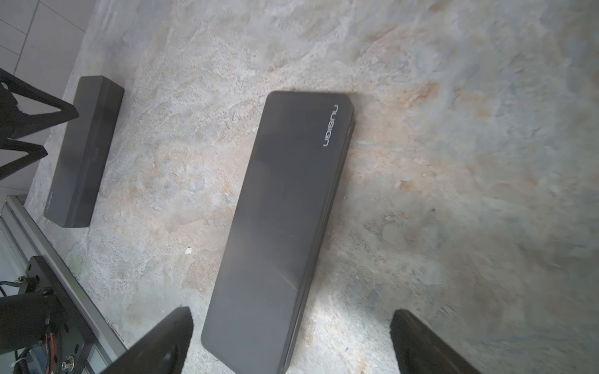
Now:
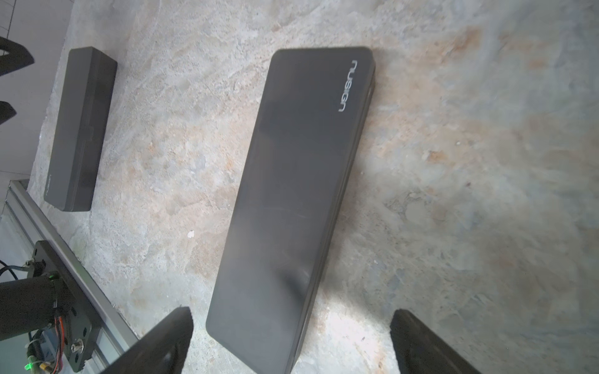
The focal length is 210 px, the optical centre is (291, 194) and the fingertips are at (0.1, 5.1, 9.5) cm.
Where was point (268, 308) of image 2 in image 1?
[260, 320]
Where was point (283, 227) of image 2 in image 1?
[274, 245]
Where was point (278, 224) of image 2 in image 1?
[270, 243]
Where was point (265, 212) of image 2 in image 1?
[258, 231]
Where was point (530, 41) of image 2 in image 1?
[477, 94]
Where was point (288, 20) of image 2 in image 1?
[281, 63]
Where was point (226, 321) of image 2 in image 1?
[220, 333]
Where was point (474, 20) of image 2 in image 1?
[433, 75]
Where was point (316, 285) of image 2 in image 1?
[305, 298]
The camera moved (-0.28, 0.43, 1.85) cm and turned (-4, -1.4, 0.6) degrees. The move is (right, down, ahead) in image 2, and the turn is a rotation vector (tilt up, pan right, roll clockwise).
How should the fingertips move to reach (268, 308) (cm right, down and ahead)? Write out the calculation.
Same point in image 1: (260, 320)
Lens distortion: small
Without the rotation = (260, 320) rotated by (4, 1.4, -0.6) degrees = (267, 301)
Shift in y = 301 − 308 = -7 px, too small to triangulate
Depth by eye ≈ 14.0 cm
Right of the camera ≈ -1.5 cm
Down from the camera ≈ 7.1 cm
From the fingertips = (right, down, depth) − fingertips = (-1.5, 7.1, 14.0) − (0.1, 5.1, 9.5) = (-1.6, 2.0, 4.5) cm
Between the fingers? no
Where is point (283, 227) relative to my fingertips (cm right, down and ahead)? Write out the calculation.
Same point in image 1: (274, 245)
Lens distortion: small
Without the rotation = (274, 245) rotated by (4, 1.4, -0.6) degrees = (280, 230)
Shift in x = 280 − 283 = -3 px, too small to triangulate
Depth by eye ≈ 14.0 cm
Right of the camera ≈ -0.6 cm
Down from the camera ≈ 2.0 cm
From the fingertips = (right, down, depth) − fingertips = (-0.6, 2.0, 14.0) − (0.1, 5.1, 9.5) = (-0.7, -3.1, 4.5) cm
Between the fingers? no
